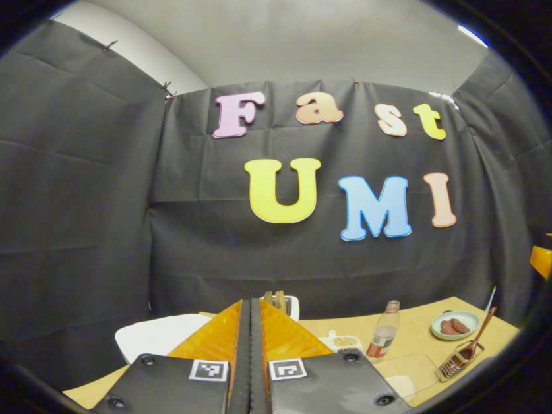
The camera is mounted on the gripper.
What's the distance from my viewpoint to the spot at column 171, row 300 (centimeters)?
about 89.0 cm
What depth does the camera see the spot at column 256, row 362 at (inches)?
about 2.6 in
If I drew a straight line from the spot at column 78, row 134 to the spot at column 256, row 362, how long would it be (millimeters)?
about 1038 mm
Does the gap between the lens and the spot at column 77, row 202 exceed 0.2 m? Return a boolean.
true
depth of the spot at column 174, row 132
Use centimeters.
about 110.8 cm
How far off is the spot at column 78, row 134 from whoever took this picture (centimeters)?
about 54.3 cm
